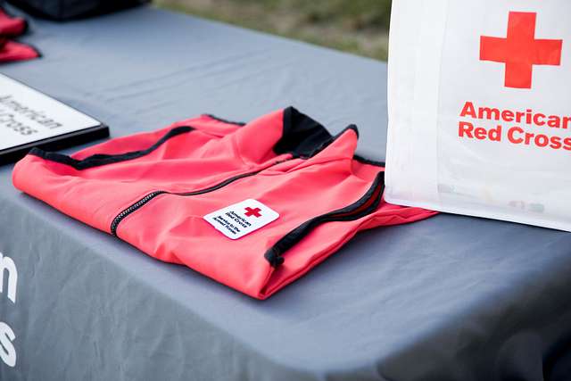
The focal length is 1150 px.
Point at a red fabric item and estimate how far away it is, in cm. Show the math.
Pixel: (217, 179)
Opposite edges: (13, 183), (431, 211)
Span in pixels = √((431 - 13)² + (211 - 183)²) = 419 px
Actual span ≈ 53.2 cm
Distance from the camera = focal length · actual span / span in pixels = 1150 · 53.2 / 419 = 146.0 cm
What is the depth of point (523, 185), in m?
1.385
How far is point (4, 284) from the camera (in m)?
1.548
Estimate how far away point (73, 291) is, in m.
1.425
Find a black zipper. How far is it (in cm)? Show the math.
Pixel: (193, 193)
Opposite edges: (111, 223), (293, 157)
Span in pixels = √((293 - 111)² + (223 - 157)²) = 194 px
Actual span ≈ 23.5 cm
Distance from the camera = focal length · actual span / span in pixels = 1150 · 23.5 / 194 = 139.3 cm
